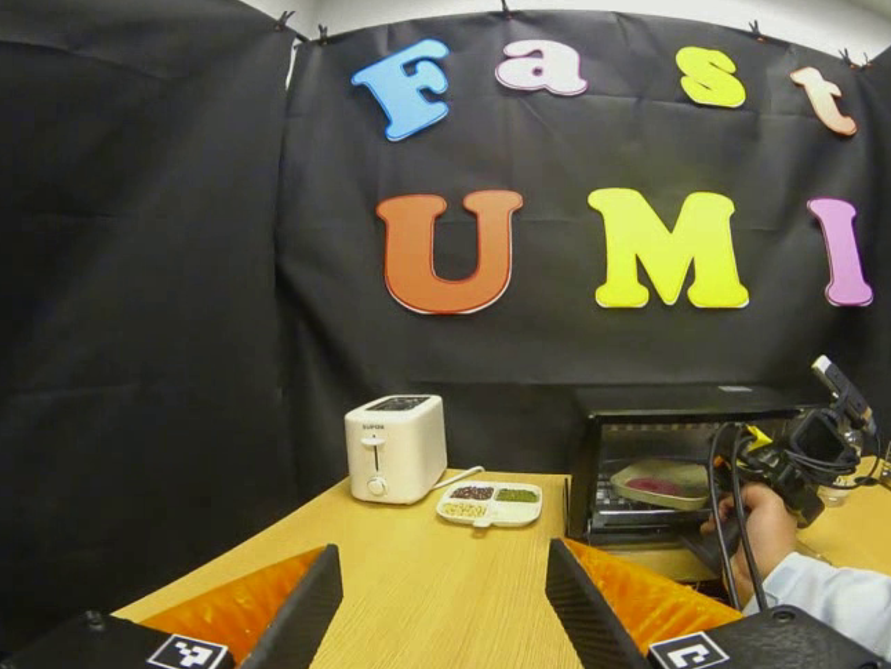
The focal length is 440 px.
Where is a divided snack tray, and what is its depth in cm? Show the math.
Position in the image: (490, 504)
Edges: (436, 505), (541, 505)
Apparent size = 541 - 436 = 105 px
Actual size ≈ 15.0 cm
Depth = focal length * actual size / apparent size = 440 * 15.0 / 105 = 62.9 cm
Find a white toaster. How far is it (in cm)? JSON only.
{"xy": [396, 447], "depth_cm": 61.0}
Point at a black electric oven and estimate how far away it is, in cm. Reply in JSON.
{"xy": [675, 464], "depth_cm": 56.9}
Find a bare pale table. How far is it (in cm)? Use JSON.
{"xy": [426, 602], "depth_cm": 37.4}
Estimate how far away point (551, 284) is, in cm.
84.0
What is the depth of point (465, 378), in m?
0.876
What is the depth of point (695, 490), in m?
0.473
